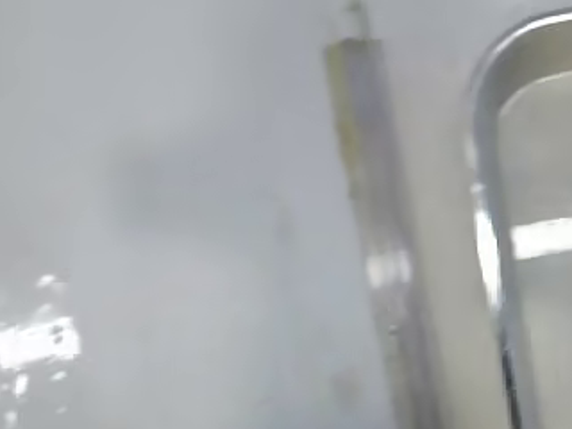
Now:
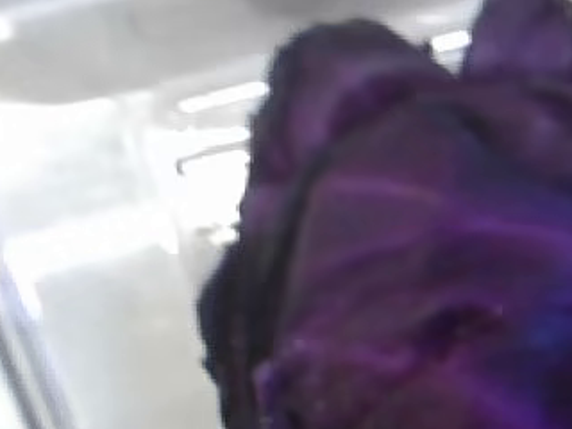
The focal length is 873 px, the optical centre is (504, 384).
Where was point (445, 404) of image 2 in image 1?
out of view
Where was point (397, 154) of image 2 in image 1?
out of view
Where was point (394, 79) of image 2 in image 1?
out of view
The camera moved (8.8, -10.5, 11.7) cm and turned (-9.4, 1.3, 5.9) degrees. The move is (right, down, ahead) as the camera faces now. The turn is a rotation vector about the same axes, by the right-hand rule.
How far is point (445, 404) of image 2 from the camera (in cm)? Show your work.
In image 1: out of view, so can't triangulate
Estimated depth ≈ 10.8 cm
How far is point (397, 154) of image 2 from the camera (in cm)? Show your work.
In image 1: out of view, so can't triangulate
Estimated depth ≈ 11.2 cm
